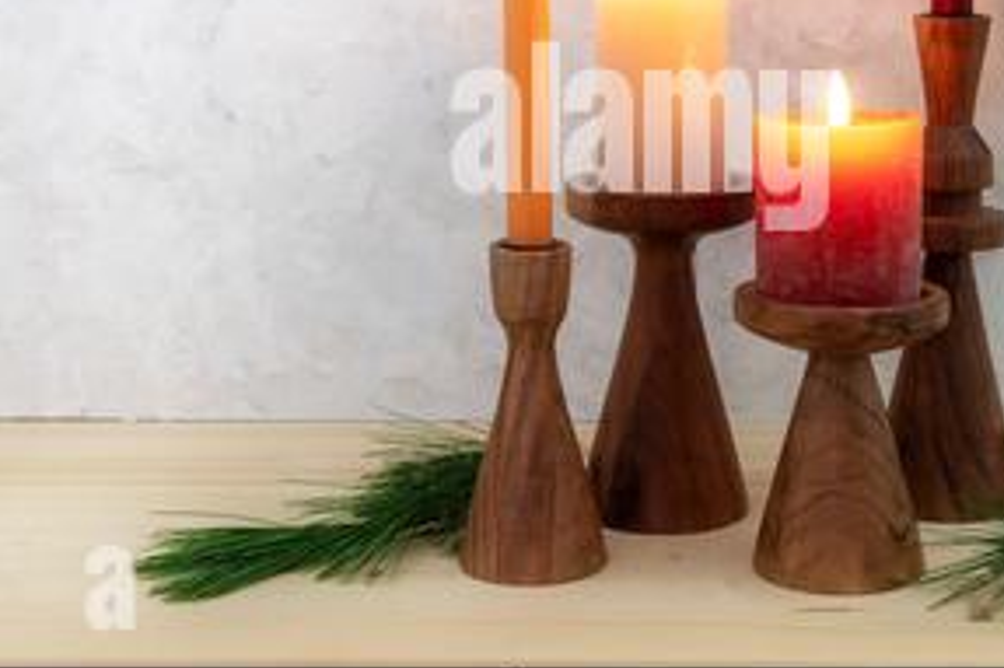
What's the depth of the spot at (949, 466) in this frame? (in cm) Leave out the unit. 140
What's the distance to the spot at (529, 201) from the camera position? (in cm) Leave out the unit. 131
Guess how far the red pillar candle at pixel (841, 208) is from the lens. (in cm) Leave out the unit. 129
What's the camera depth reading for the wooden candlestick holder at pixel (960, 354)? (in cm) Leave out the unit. 141
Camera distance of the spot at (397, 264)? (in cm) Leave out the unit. 154
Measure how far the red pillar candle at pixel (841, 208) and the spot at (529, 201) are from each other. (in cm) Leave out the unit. 13
